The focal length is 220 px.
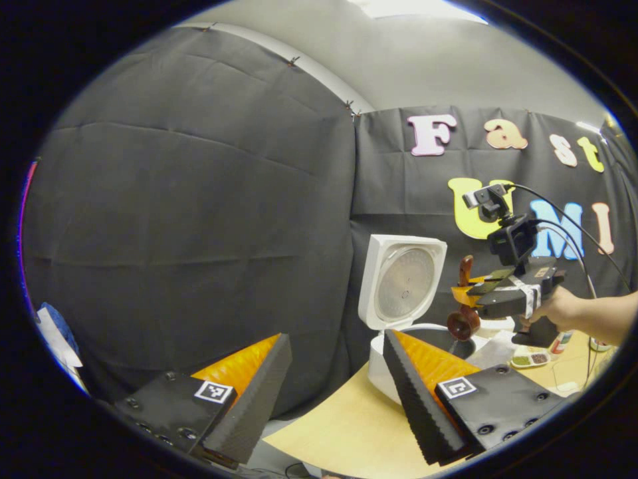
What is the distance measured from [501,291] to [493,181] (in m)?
0.85

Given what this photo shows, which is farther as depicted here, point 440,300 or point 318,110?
point 318,110

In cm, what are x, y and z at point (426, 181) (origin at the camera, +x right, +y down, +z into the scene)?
(52.4, -32.3, 90.5)

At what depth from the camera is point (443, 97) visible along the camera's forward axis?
1937 mm

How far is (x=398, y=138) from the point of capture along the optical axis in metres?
1.02

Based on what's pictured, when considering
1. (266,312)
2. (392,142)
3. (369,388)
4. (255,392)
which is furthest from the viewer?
(392,142)

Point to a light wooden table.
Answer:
(343, 426)

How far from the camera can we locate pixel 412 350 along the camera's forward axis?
0.10m

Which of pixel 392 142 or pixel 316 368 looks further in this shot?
pixel 392 142

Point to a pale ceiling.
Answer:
[437,60]

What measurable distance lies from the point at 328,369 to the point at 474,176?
53.07 inches

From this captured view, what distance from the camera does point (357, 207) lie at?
3.603 feet

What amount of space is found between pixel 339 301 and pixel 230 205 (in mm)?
733

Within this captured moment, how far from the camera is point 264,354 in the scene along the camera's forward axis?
115 mm

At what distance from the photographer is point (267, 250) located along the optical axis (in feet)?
2.40

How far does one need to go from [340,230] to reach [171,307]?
2.725 feet

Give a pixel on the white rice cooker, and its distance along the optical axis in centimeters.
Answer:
[381,372], 37.4 centimeters

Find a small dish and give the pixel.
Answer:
(530, 359)

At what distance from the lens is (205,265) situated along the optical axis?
0.55 meters

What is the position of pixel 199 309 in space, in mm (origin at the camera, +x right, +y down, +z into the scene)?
(-356, 230, 524)

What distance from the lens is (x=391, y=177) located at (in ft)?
3.34
